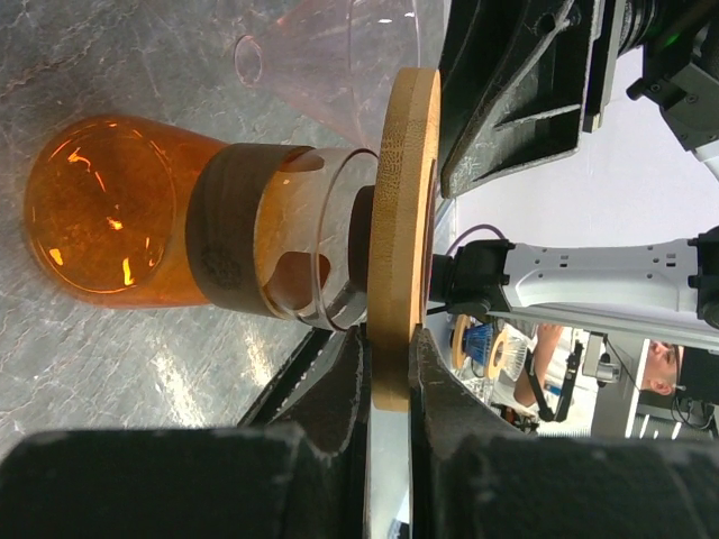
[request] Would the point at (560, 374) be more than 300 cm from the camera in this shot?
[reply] No.
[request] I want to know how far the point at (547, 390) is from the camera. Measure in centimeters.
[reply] 157.1 cm.
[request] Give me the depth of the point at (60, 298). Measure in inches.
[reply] 8.7 in.
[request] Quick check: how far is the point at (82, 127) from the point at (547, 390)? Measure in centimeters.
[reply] 161.5 cm.
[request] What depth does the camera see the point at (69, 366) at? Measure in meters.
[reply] 0.230 m.
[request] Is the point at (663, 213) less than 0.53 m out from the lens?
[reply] No.
